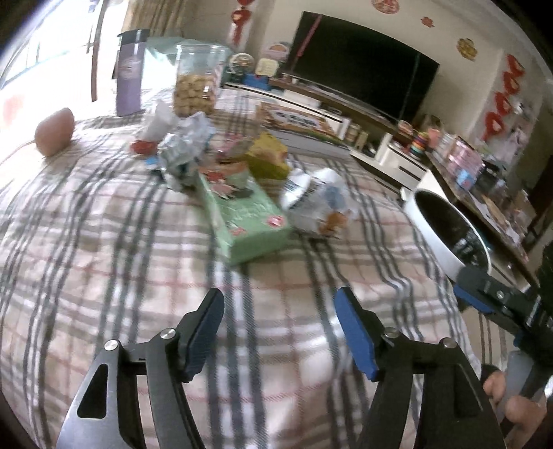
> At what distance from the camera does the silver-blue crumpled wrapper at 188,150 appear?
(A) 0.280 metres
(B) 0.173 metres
(B) 0.173 metres
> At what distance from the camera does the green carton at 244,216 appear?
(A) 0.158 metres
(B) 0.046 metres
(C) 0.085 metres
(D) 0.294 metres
(A) 0.158 metres
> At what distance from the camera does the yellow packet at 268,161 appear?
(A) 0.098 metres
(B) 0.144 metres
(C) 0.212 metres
(C) 0.212 metres
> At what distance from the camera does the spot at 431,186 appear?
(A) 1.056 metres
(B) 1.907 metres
(A) 1.056 metres
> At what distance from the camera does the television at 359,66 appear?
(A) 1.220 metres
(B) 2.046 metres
(A) 1.220 metres
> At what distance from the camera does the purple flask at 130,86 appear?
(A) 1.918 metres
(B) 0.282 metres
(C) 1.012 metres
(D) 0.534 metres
(B) 0.282 metres
